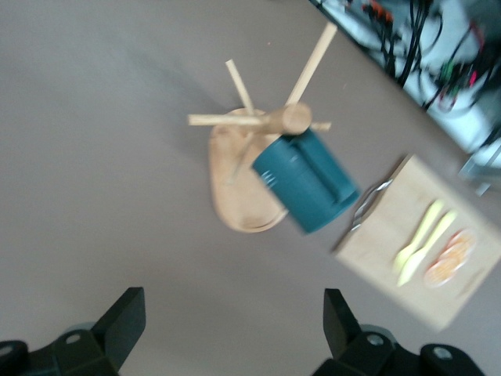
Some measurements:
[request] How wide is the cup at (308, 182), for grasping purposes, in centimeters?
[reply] Around 9.4 centimeters, I'd say.
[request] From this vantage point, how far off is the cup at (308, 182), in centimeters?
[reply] I'd say 29.3 centimeters.
